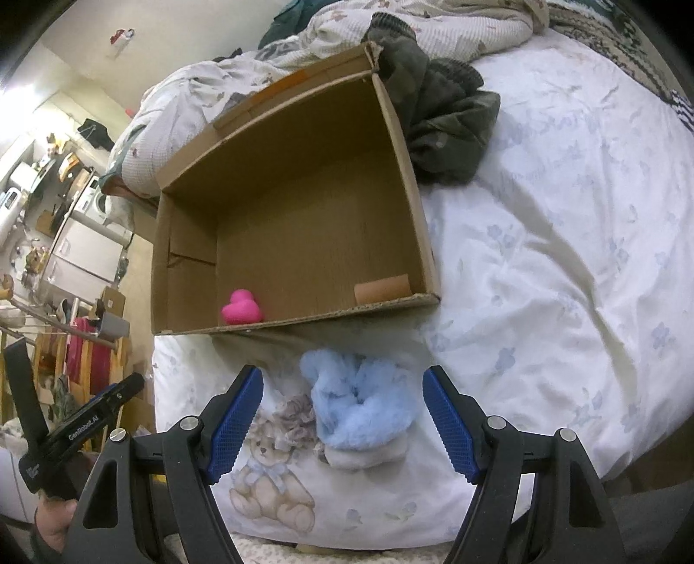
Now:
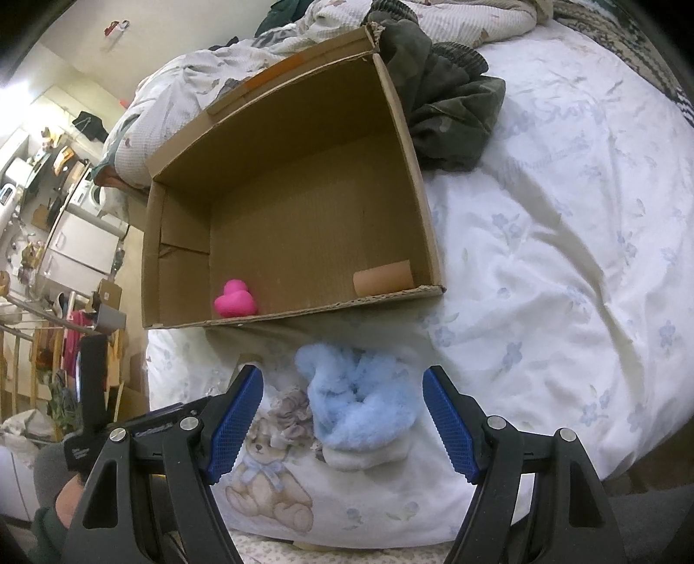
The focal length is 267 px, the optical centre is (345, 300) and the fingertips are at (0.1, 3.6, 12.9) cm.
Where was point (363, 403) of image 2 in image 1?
[363, 405]
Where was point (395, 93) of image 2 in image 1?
[393, 111]
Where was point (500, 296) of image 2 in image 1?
[493, 304]
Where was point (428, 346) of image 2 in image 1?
[425, 351]
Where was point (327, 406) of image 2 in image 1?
[329, 408]
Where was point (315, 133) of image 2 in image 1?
[318, 150]
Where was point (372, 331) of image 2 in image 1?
[372, 338]
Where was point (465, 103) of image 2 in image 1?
[460, 118]
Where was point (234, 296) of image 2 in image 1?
[240, 304]
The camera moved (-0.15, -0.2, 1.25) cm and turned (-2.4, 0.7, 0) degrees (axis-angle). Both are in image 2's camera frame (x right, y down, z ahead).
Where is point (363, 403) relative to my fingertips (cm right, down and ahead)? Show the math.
Same point in image 1: (363, 405)
Lens distortion: small
Corrected for the turn = (363, 405) rotated by (2.4, -0.7, 0) degrees = (359, 392)
Parallax in y = 392 − 403 = -11 px
Pixels from centre = 392 − 300 = 92 px
Depth = (focal length × move down − pixels from centre × move ahead) ÷ parallax = (267 × (-0.2) − 92 × 1.25) ÷ (-11) = (-53.4 − 115) ÷ (-11) = -168.4 ÷ (-11) = 15.3 cm
Right of the camera ≈ 1.1 cm
Down from the camera ≈ 6.2 cm
Offset = (right, down, depth) − fingertips = (1.1, 6.2, 15.3) − (0.1, 3.6, 12.9) = (1.0, 2.6, 2.4) cm
If I closed now, would that point be between the fingertips? no
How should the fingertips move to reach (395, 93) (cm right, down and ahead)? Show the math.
Same point in image 1: (393, 111)
Lens distortion: too large to triangulate
Depth ≈ 15.0 cm
Right of the camera ≈ 3.7 cm
Down from the camera ≈ -15.3 cm
Offset = (right, down, depth) − fingertips = (3.7, -15.3, 15.0) − (0.1, 3.6, 12.9) = (3.6, -18.9, 2.1) cm
If I closed now, would that point be between the fingertips? no
